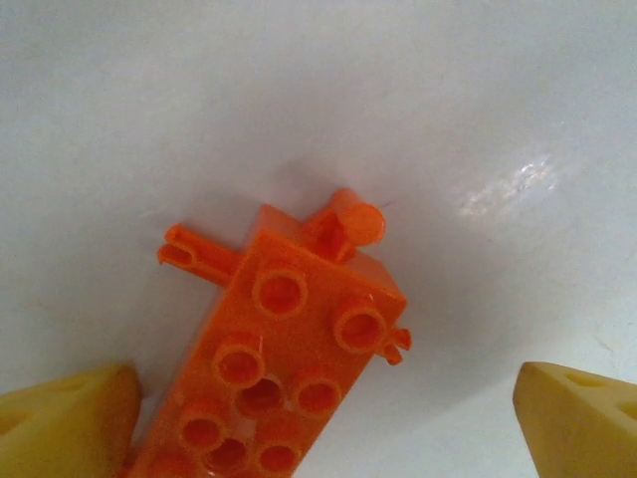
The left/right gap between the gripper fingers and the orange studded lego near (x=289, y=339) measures 0.7 centimeters to the left.
